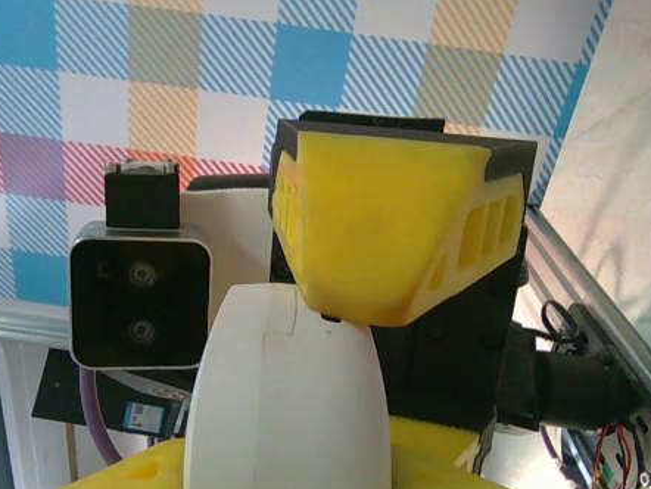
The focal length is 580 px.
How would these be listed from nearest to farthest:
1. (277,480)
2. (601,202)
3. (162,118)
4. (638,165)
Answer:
(277,480), (638,165), (601,202), (162,118)

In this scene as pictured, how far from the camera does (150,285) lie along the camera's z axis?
0.17 meters

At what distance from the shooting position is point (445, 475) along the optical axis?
80mm

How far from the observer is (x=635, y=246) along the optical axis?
0.51m

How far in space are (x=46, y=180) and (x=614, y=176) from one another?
26.34 inches

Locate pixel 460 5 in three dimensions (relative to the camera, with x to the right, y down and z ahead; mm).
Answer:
(148, -266, 661)

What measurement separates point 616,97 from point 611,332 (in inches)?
8.76

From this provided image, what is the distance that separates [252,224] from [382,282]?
0.324 ft

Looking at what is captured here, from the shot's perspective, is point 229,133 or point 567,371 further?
point 229,133

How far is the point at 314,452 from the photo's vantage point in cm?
7.1

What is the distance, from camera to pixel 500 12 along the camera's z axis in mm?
665

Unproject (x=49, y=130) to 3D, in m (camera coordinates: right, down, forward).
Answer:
(-0.355, -0.147, 0.719)

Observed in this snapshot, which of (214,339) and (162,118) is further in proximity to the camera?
(162,118)

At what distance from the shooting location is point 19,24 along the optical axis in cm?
66.3

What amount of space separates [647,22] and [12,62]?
0.68 m

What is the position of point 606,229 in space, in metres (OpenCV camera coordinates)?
(0.258, -0.014, 0.556)

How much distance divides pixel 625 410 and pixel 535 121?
37.6 centimetres

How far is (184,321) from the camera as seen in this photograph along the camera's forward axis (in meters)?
0.17

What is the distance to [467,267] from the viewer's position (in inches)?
4.12

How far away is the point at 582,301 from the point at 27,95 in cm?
67.7

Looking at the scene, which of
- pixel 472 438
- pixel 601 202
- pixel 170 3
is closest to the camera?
pixel 472 438

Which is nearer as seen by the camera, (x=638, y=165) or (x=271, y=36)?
(x=638, y=165)

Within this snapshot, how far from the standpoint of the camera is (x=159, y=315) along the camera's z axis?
0.557ft
